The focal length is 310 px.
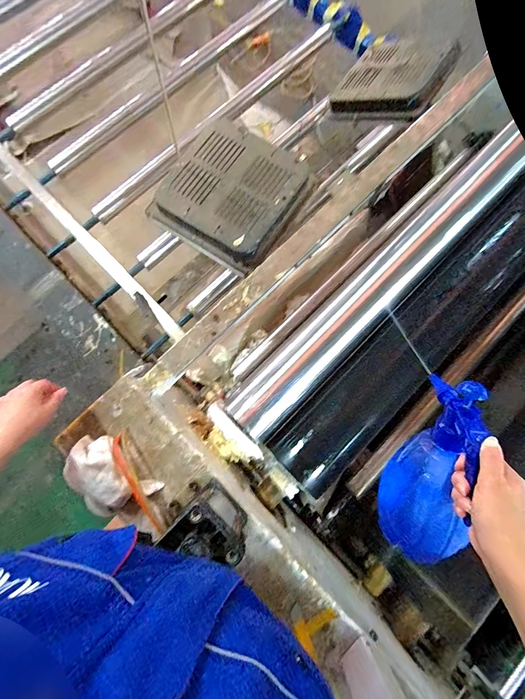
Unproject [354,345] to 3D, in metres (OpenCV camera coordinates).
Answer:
(0.245, -0.011, 0.822)

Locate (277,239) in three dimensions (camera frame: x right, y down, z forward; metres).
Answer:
(0.034, -0.251, 0.705)

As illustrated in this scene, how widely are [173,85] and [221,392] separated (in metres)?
1.223

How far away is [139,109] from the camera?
3.815ft

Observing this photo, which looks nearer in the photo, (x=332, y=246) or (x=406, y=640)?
(x=406, y=640)

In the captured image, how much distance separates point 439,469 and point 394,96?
0.900 meters

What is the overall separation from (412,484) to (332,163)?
3.913 ft

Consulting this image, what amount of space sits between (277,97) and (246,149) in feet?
6.189

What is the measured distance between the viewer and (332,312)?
83.4cm

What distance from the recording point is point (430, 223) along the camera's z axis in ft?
2.863

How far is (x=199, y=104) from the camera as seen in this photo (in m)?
2.150

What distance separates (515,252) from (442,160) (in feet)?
2.236

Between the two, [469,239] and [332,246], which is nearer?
[469,239]

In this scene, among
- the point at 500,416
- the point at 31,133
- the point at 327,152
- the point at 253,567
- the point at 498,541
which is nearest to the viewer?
the point at 498,541

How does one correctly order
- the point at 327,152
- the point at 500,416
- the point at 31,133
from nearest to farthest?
1. the point at 500,416
2. the point at 327,152
3. the point at 31,133

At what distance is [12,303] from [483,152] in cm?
230.6

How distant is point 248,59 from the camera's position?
80.61 inches

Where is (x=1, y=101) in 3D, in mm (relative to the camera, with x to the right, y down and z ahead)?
(-1605, -1526, 1898)

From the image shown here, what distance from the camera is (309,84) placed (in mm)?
1974

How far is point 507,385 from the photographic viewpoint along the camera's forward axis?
40.10 inches

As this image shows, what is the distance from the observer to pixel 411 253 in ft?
2.838

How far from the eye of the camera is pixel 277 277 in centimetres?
66.3
